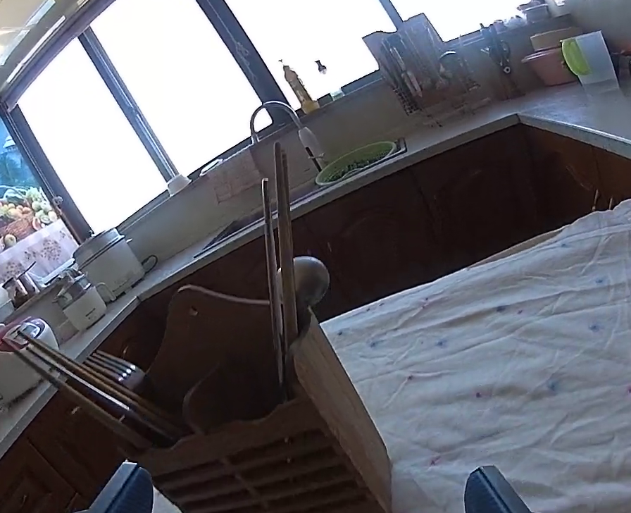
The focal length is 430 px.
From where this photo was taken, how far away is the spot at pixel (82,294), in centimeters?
152.9 centimeters
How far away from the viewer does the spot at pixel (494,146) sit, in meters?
1.140 meters
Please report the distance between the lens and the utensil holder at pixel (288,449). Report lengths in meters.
0.228 meters
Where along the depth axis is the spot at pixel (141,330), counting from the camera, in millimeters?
1477 millimeters
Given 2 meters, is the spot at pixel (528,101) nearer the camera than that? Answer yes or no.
yes
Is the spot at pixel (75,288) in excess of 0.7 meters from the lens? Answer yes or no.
yes
